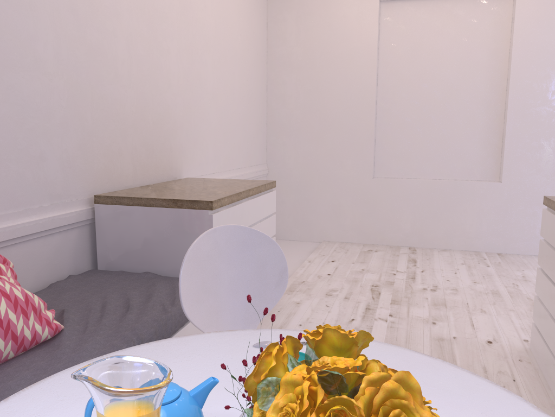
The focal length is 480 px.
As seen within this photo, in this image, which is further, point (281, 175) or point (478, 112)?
point (281, 175)

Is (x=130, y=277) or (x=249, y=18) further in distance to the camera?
(x=249, y=18)

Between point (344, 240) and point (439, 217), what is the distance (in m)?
1.00

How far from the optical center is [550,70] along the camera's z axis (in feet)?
14.4

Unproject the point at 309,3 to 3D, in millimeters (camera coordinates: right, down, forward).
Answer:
(330, -2091, 4911)

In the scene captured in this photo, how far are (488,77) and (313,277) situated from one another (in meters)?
2.64

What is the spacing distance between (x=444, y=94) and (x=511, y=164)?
0.94 metres

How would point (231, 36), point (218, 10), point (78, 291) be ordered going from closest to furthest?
point (78, 291), point (218, 10), point (231, 36)

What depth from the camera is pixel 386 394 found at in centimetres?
37

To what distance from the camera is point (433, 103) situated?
485 centimetres

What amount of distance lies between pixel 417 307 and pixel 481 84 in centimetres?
259

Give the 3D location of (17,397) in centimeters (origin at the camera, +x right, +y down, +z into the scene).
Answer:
(-52, 38, 97)

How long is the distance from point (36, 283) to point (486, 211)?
4068 mm

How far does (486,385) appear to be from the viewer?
40.5 inches

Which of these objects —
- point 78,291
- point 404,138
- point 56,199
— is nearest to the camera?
point 78,291

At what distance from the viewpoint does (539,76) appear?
14.5 feet

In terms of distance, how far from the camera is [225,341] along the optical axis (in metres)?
1.23

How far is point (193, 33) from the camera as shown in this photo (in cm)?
348

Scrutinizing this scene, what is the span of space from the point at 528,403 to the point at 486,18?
14.8 feet

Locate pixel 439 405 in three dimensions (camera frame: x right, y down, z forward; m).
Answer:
(0.32, 0.39, 0.95)

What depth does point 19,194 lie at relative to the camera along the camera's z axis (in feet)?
6.67

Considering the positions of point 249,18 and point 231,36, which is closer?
point 231,36

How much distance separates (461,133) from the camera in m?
4.81
